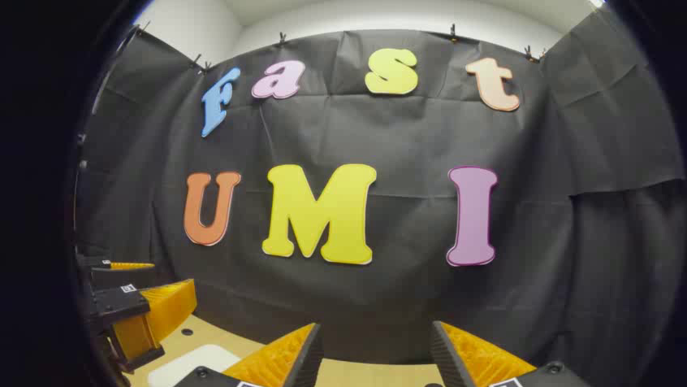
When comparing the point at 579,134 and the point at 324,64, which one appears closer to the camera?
the point at 579,134

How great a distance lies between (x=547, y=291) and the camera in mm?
629

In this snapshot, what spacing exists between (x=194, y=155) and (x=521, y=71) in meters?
1.481

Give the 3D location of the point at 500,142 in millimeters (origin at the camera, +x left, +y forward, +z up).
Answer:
(-500, 754, 211)

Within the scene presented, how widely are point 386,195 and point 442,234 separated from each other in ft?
0.676

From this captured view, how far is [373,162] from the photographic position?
0.815 metres

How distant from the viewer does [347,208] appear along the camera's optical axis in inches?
31.28

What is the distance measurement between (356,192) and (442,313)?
0.486 m

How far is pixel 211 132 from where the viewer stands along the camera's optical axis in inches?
43.25

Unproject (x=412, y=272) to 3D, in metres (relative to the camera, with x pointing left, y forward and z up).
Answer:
(-0.194, 0.697, -0.247)

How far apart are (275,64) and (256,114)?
0.311 metres

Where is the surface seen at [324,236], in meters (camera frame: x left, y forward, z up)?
(0.058, 0.800, -0.147)

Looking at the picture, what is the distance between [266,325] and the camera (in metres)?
0.801

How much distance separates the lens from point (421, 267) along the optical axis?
69.6 centimetres

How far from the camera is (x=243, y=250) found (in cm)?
88.4

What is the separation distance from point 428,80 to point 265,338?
1.204 m

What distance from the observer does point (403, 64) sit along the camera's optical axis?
2.959ft

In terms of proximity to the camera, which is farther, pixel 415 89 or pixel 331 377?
pixel 415 89

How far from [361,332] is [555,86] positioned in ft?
4.533

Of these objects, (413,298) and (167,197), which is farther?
(167,197)

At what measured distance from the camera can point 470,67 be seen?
862mm
